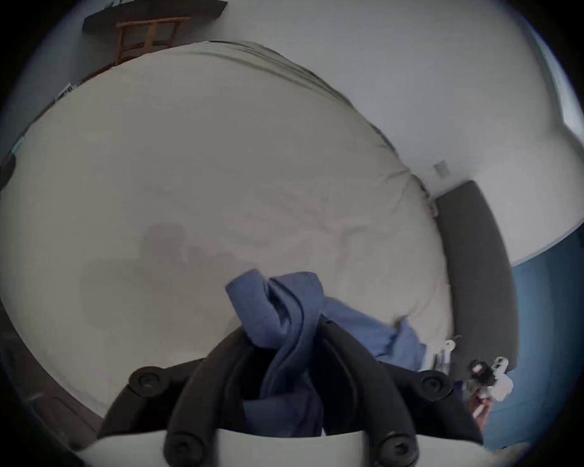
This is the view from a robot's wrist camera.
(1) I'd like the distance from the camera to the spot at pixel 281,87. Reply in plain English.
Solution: It's 0.523m away.
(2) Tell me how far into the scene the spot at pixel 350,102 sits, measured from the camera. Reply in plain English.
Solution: Somewhere near 0.927m.
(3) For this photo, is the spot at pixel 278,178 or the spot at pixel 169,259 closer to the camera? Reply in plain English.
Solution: The spot at pixel 169,259 is in front.
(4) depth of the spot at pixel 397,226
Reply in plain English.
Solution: Approximately 0.591m.
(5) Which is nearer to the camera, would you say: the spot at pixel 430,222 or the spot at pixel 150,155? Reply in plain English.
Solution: The spot at pixel 150,155 sits closer.
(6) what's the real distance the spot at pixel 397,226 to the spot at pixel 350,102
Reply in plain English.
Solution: Best guess: 0.902m.
